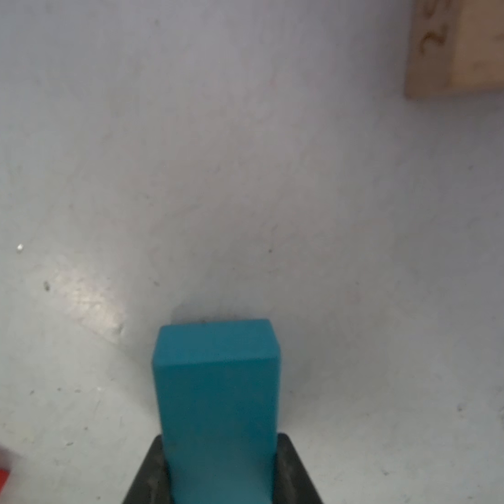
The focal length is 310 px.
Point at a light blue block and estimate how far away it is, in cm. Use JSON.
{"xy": [218, 360], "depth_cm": 6.9}
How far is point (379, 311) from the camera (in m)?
0.085
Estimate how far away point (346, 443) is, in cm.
10.3
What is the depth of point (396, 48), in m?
0.062
